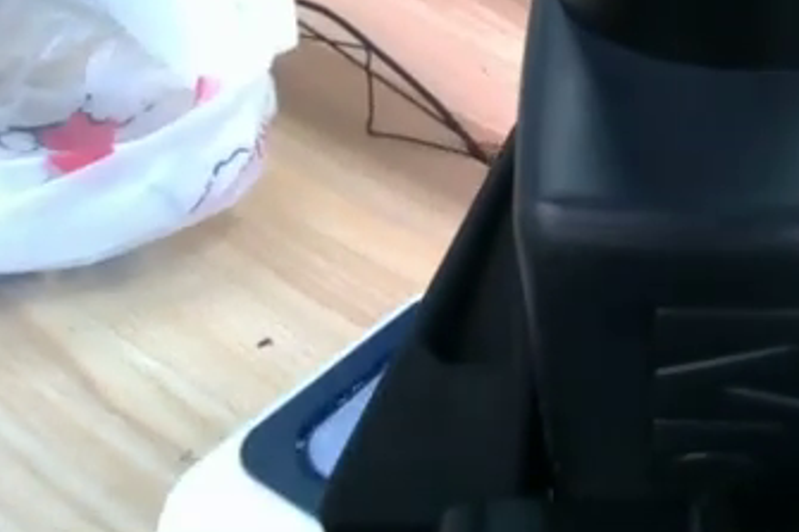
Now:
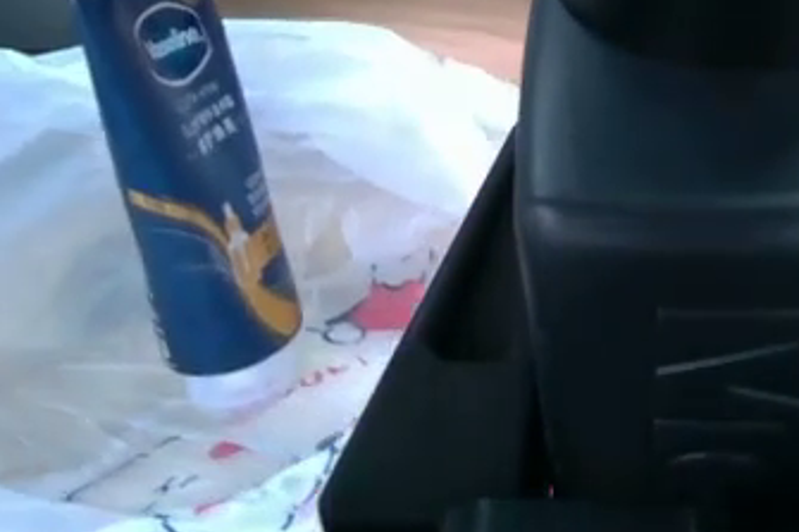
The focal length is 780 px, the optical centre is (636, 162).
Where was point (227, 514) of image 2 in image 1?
out of view
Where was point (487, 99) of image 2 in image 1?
out of view
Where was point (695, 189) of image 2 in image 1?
on the gripper
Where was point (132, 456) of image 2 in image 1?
out of view
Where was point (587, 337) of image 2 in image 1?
on the gripper
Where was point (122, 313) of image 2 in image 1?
out of view
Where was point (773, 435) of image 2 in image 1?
on the gripper
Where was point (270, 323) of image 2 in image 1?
out of view
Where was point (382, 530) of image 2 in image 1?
on the gripper
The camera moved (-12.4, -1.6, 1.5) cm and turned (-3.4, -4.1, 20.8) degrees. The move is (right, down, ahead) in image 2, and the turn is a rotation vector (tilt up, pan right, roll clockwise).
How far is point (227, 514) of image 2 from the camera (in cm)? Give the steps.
Same point in image 1: out of view, so can't triangulate
Depth by eye ≈ 26.6 cm
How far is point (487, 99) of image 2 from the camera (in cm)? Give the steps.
Same point in image 1: out of view, so can't triangulate
Depth by eye ≈ 39.7 cm
